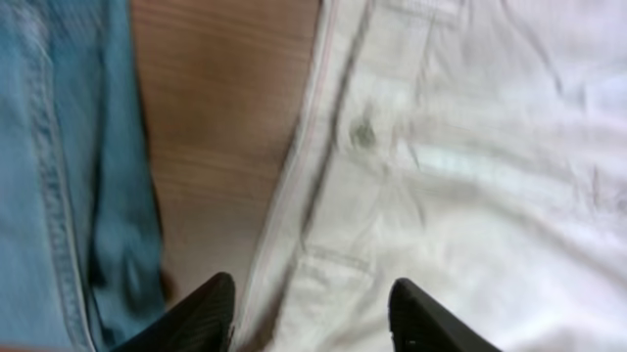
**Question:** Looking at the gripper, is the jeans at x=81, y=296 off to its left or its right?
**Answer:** left

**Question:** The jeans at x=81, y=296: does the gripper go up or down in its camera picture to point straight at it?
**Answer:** down

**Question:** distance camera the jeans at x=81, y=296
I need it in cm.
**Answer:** roughly 18.7 centimeters

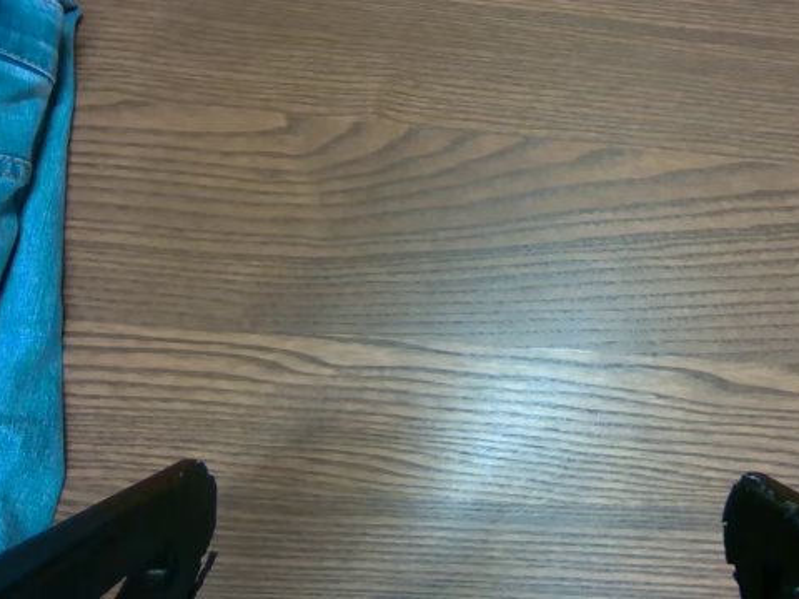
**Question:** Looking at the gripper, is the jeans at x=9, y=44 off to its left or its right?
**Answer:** left

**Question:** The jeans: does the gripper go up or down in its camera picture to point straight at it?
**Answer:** up

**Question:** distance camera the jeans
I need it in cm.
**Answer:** roughly 24.4 centimeters

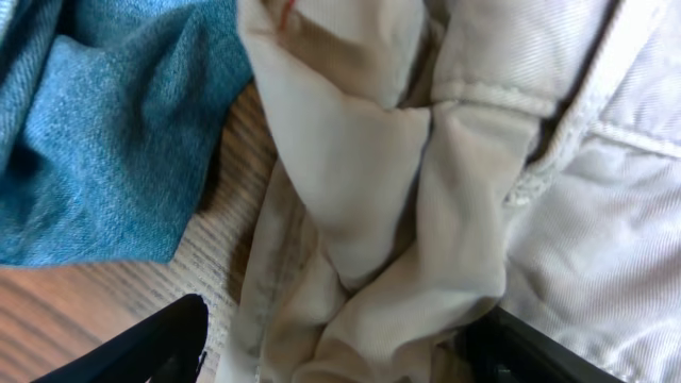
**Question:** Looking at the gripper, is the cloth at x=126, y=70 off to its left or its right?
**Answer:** left

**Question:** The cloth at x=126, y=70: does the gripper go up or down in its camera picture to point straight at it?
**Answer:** up

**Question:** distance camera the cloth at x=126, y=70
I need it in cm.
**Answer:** roughly 7.4 centimeters

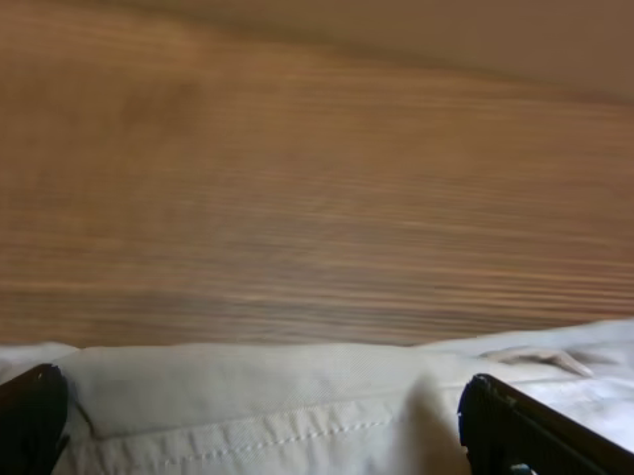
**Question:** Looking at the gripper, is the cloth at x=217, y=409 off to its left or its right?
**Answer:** left

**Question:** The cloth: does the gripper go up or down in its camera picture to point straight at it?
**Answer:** down

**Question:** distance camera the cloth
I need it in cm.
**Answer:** roughly 14.6 centimeters

